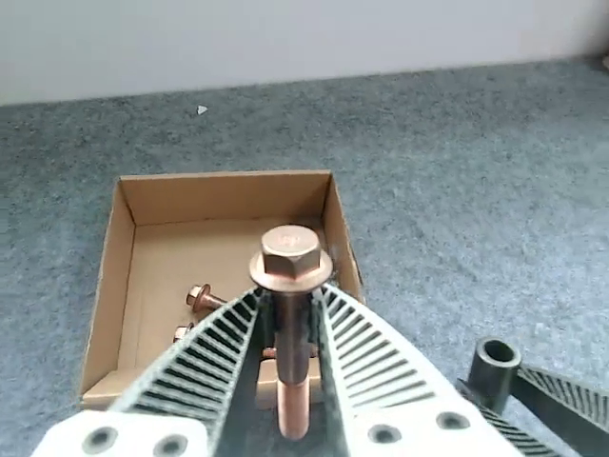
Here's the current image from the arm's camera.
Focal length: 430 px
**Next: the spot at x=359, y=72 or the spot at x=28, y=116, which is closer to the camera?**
the spot at x=28, y=116

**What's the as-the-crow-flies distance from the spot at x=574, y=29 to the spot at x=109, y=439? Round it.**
61 centimeters

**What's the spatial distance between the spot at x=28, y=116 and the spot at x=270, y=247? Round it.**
38 centimeters

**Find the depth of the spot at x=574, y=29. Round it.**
50 centimeters

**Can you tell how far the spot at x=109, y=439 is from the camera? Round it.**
7 centimeters

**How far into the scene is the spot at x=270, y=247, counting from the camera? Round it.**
12 centimeters

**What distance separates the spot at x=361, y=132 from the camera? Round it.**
42 centimeters

